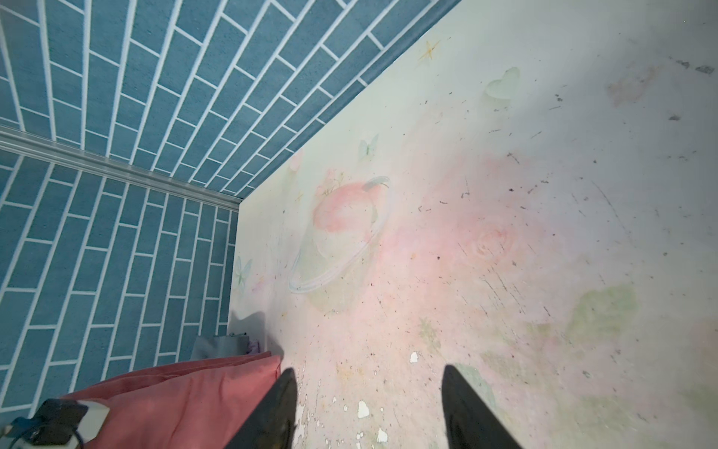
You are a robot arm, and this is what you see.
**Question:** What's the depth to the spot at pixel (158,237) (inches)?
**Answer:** 25.6 in

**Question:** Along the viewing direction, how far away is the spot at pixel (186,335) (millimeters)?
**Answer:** 637 mm

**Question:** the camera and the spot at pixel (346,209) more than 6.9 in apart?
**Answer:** Yes

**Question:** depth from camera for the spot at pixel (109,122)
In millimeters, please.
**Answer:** 505 mm

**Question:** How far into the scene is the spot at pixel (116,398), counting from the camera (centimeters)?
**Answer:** 29.4 cm

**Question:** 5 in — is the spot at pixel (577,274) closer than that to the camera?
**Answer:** No

